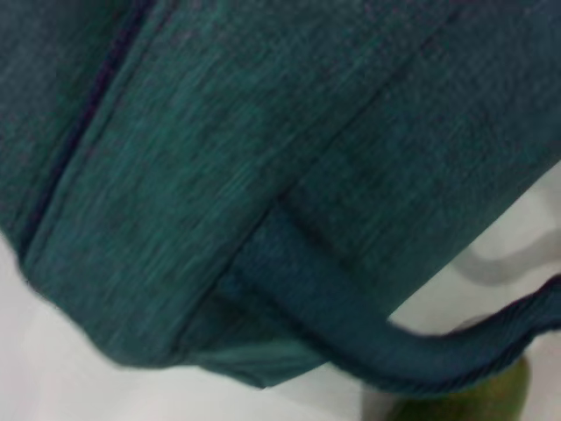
Question: How far back from the lens is the spot at pixel (107,382) in mm? Answer in JSON.
Answer: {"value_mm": 263}

Question: I need to know if the spot at pixel (168,397) is closer than 410mm to the camera. Answer in JSON.
Answer: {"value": true}

Question: Depth order question: does the spot at pixel (505,363) come after the spot at pixel (182,387) going away from the camera? Answer in JSON.
Answer: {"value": false}

Question: How far is the spot at pixel (522,205) located from the spot at pixel (107,382) in mm? Answer in JSON.
Answer: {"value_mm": 214}

Question: Tell me: the spot at pixel (67,354) or the spot at pixel (535,326), which is nearer the camera? Answer in JSON.
Answer: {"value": "spot at pixel (535,326)"}

Question: Let me know the depth of the spot at pixel (522,205). Use mm. Answer in JSON.
Answer: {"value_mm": 242}

